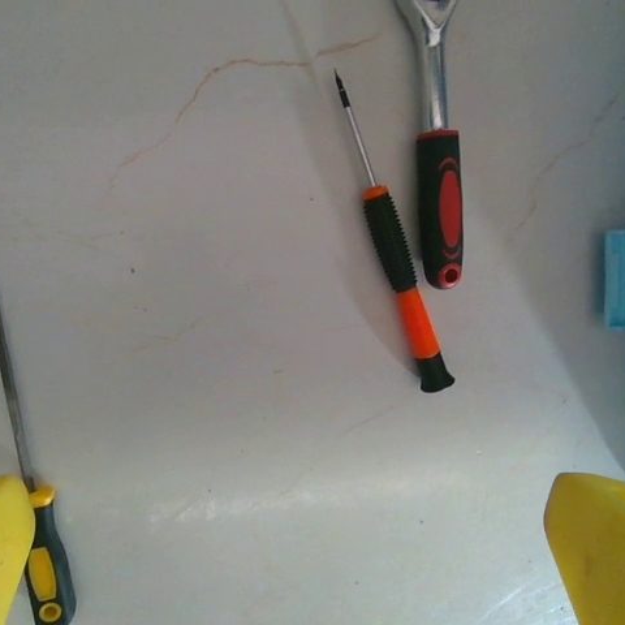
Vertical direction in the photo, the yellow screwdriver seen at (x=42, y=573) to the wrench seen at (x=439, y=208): up.
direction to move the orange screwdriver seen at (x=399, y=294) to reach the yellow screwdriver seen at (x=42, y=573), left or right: left
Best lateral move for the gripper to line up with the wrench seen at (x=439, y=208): right.
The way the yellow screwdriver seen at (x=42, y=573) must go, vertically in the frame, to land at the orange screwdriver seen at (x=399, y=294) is up.
